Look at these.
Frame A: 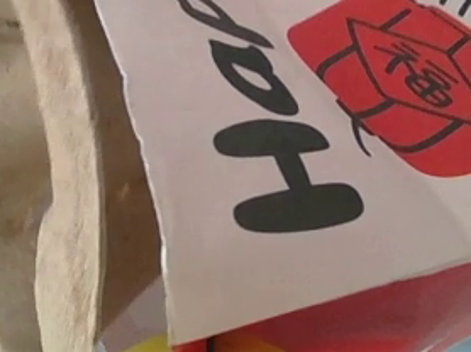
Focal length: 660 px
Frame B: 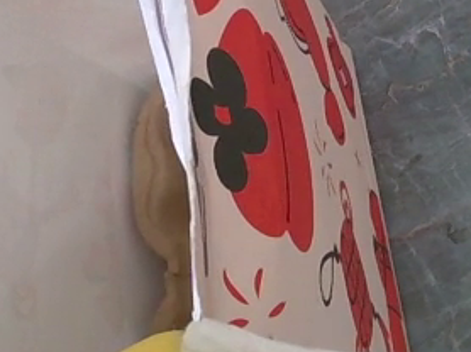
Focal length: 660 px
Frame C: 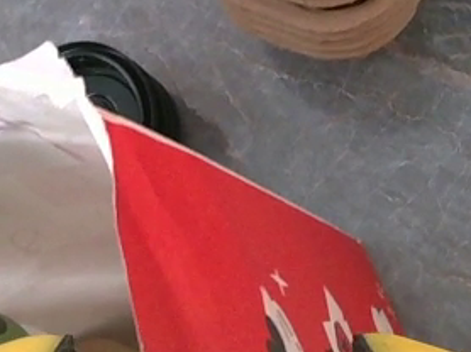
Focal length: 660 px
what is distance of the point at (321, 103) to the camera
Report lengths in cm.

37.2

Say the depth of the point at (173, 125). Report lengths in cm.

37.7

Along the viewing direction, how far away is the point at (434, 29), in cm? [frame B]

33.3

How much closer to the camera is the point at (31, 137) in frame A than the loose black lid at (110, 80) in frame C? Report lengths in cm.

21.0

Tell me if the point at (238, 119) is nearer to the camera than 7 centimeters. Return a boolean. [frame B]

false

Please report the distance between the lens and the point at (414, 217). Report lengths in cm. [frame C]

34.2

